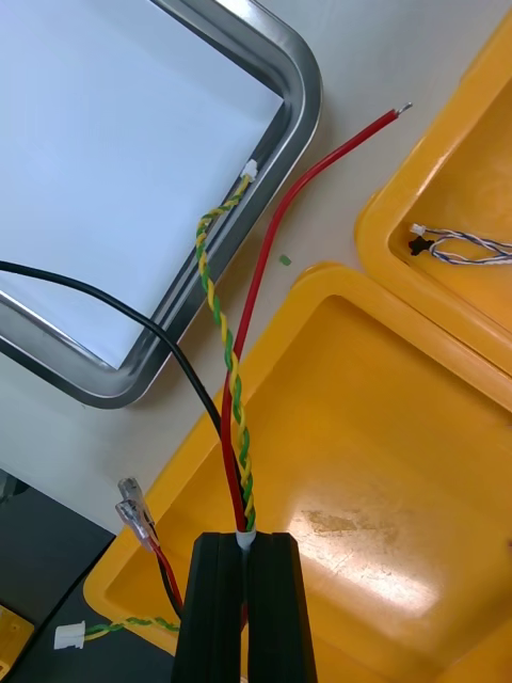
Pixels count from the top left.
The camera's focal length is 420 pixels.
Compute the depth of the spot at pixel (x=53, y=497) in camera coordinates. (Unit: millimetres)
365mm

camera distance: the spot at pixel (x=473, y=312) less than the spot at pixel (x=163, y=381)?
Yes

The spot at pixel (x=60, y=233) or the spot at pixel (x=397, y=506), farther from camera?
The spot at pixel (x=397, y=506)

